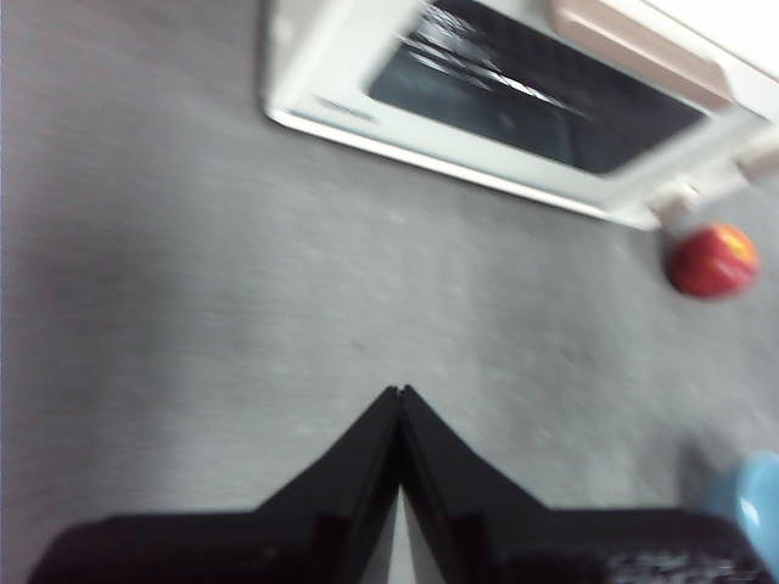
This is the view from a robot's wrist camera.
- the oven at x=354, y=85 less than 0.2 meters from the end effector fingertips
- Nope.
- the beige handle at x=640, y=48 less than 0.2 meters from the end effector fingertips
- Nope.
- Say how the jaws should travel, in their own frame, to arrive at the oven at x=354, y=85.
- 0.026 meters to the left / 0.072 meters up / 0.238 meters forward.
